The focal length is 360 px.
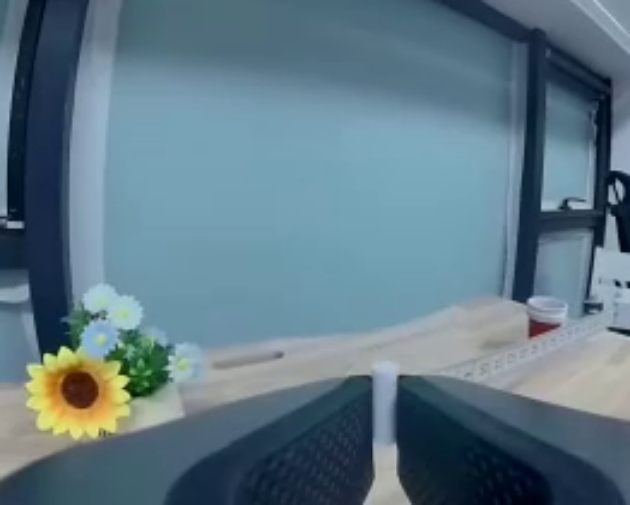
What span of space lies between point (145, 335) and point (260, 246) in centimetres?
59.1

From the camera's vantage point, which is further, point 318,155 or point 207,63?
point 318,155

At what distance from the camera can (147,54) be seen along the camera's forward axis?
75.7 cm

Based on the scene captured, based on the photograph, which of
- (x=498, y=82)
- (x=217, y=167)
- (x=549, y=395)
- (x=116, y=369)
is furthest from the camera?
(x=498, y=82)

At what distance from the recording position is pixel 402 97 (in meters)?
1.069

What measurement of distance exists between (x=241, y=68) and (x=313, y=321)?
73.4cm

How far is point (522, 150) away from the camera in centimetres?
135.0

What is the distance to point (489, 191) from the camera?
1339 millimetres

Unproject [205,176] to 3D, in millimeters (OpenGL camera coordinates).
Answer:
(-273, 181, -884)

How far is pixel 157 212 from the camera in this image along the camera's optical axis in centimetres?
85.6

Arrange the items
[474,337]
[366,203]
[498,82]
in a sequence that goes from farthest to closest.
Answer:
[498,82], [366,203], [474,337]

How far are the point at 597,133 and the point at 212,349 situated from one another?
7.557 feet

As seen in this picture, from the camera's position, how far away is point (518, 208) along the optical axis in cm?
140.6

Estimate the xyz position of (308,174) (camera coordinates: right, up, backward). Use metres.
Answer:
(-0.020, 0.216, -0.993)

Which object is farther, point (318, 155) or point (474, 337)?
point (318, 155)

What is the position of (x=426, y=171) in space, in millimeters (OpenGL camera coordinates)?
(380, 274, -1172)

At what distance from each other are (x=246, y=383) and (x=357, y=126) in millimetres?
777

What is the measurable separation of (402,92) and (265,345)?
0.871 m

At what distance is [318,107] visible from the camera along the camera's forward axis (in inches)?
37.84

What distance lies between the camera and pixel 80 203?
2.530ft

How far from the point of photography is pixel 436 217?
1230 mm

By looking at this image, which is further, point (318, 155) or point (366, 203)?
point (366, 203)

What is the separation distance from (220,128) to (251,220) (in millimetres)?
246
